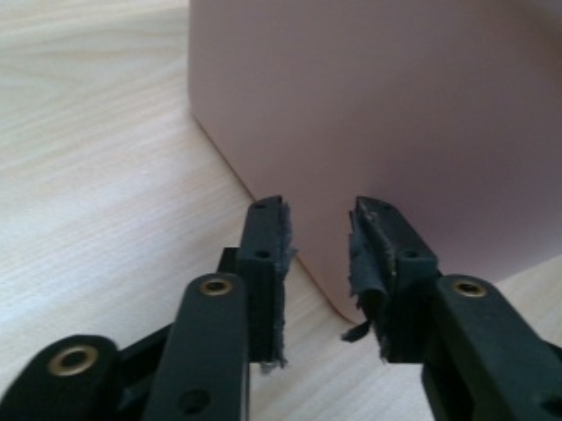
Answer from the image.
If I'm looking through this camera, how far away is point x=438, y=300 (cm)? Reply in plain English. From the viewpoint of this photo, point x=438, y=300 is 6.9 centimetres away.
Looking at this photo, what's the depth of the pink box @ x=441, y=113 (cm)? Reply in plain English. The scene depth at the pink box @ x=441, y=113 is 8.0 centimetres.
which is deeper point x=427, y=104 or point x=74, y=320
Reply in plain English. Seen from the camera, of point x=427, y=104 and point x=74, y=320 the further one is point x=74, y=320.
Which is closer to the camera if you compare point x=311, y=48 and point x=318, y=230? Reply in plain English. Out of point x=311, y=48 and point x=318, y=230, closest to the camera is point x=311, y=48.
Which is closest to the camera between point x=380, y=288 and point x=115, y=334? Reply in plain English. When point x=380, y=288 and point x=115, y=334 are compared by distance to the camera, the closer is point x=380, y=288.
